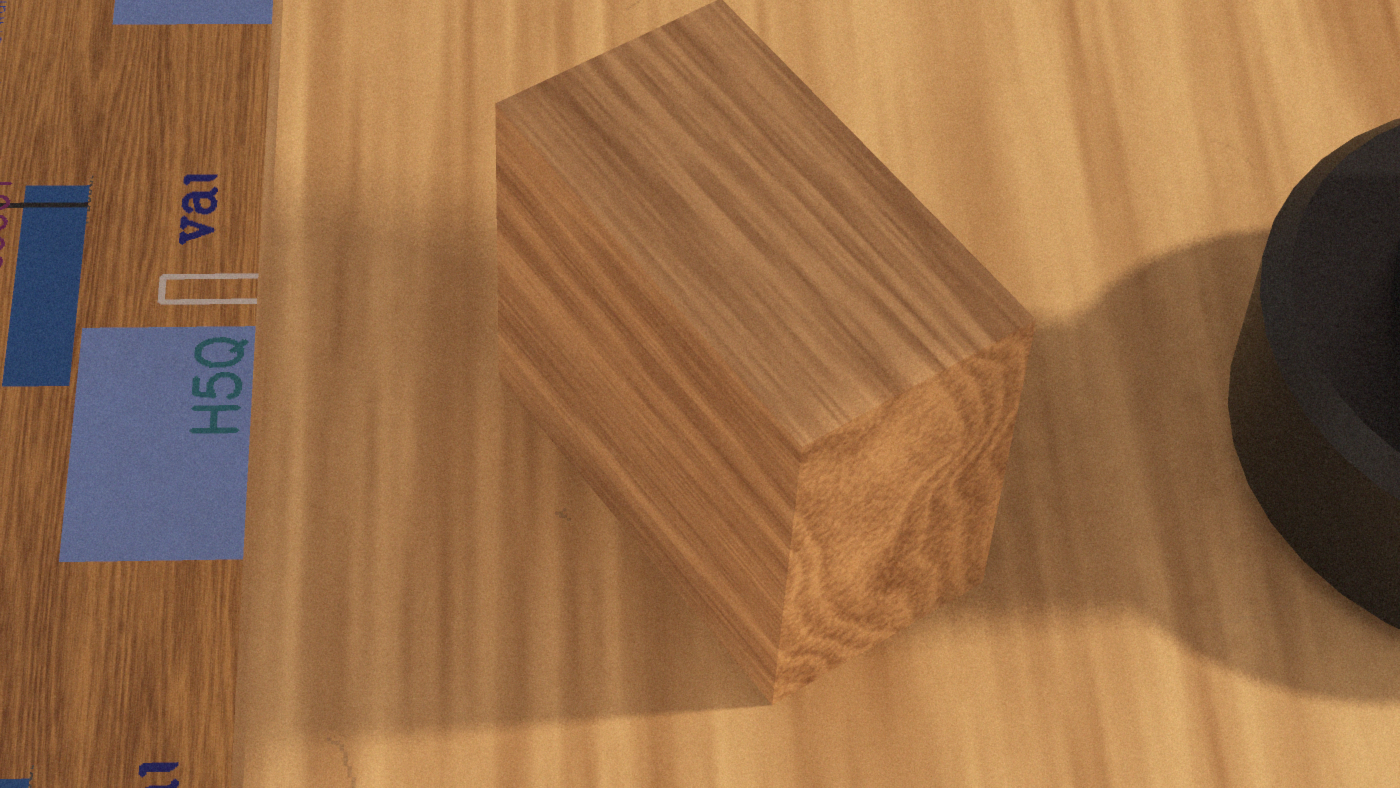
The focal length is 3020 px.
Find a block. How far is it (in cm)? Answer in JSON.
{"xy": [753, 344], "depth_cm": 40.8}
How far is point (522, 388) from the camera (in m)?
0.476
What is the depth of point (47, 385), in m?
1.248
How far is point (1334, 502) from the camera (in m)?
0.448
